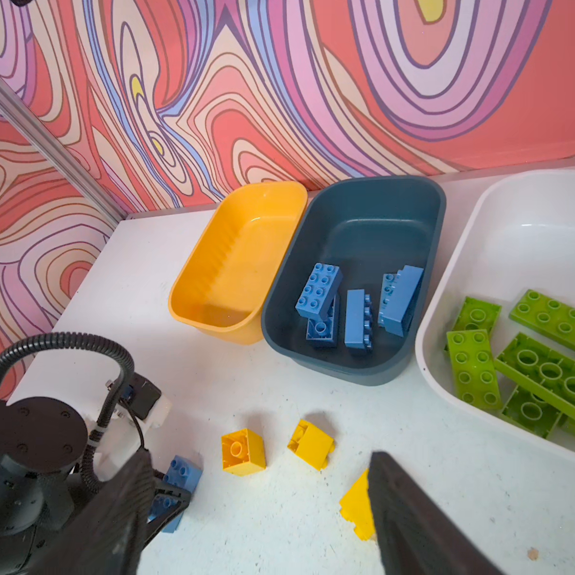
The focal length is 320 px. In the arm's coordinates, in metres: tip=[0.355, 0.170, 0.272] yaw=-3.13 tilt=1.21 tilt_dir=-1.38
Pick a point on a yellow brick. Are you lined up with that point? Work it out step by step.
Yellow brick: pixel (355, 501)
Spot straight below the gripper: (382, 540)
Offset right in the image ≈ -0.012 m
Offset up in the image ≈ 0.023 m
Image right, in the arm's axes = (cos(yaw), sin(yaw)) = (cos(-3.13), sin(-3.13)) = (-1.000, -0.012)
Image up, in the arm's axes = (-sin(yaw), cos(yaw)) = (0.012, -1.000)
Move = offset right × image right + offset up × image up = -0.012 × (-1.000, -0.012) + 0.023 × (0.012, -1.000) = (0.012, -0.023) m
Target = tip + move = (0.355, 0.170) + (0.012, -0.023) = (0.367, 0.147) m
Distance to move = √(0.012² + (-0.023)²) = 0.026 m
Lined up (within 0.02 m)? 0.026 ≥ 0.02, so no
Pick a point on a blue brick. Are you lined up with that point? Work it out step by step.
Blue brick: pixel (326, 276)
Spot straight below the gripper: (382, 540)
Offset right in the image ≈ 0.004 m
Offset up in the image ≈ 0.235 m
Image right, in the arm's axes = (cos(yaw), sin(yaw)) = (cos(-3.13), sin(-3.13)) = (-1.000, -0.012)
Image up, in the arm's axes = (-sin(yaw), cos(yaw)) = (0.012, -1.000)
Move = offset right × image right + offset up × image up = 0.004 × (-1.000, -0.012) + 0.235 × (0.012, -1.000) = (-0.001, -0.235) m
Target = tip + move = (0.355, 0.170) + (-0.001, -0.235) = (0.354, -0.065) m
Distance to move = √((-0.001)² + (-0.235)²) = 0.235 m
Lined up (within 0.02 m)? 0.235 ≥ 0.02, so no
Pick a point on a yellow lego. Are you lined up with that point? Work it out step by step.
Yellow lego: pixel (243, 444)
Spot straight below the gripper: (382, 540)
Offset right in the image ≈ -0.116 m
Offset up in the image ≈ 0.078 m
Image right, in the arm's axes = (cos(yaw), sin(yaw)) = (cos(-3.13), sin(-3.13)) = (-1.000, -0.012)
Image up, in the arm's axes = (-sin(yaw), cos(yaw)) = (0.012, -1.000)
Move = offset right × image right + offset up × image up = -0.116 × (-1.000, -0.012) + 0.078 × (0.012, -1.000) = (0.117, -0.077) m
Target = tip + move = (0.355, 0.170) + (0.117, -0.077) = (0.472, 0.093) m
Distance to move = √(0.117² + (-0.077)²) = 0.140 m
Lined up (within 0.02 m)? 0.140 ≥ 0.02, so no
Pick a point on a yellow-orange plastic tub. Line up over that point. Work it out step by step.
Yellow-orange plastic tub: pixel (224, 280)
Spot straight below the gripper: (382, 540)
Offset right in the image ≈ -0.168 m
Offset up in the image ≈ 0.330 m
Image right, in the arm's axes = (cos(yaw), sin(yaw)) = (cos(-3.13), sin(-3.13)) = (-1.000, -0.012)
Image up, in the arm's axes = (-sin(yaw), cos(yaw)) = (0.012, -1.000)
Move = offset right × image right + offset up × image up = -0.168 × (-1.000, -0.012) + 0.330 × (0.012, -1.000) = (0.172, -0.328) m
Target = tip + move = (0.355, 0.170) + (0.172, -0.328) = (0.527, -0.158) m
Distance to move = √(0.172² + (-0.328)²) = 0.370 m
Already lined up (within 0.02 m)? 0.370 ≥ 0.02, so no
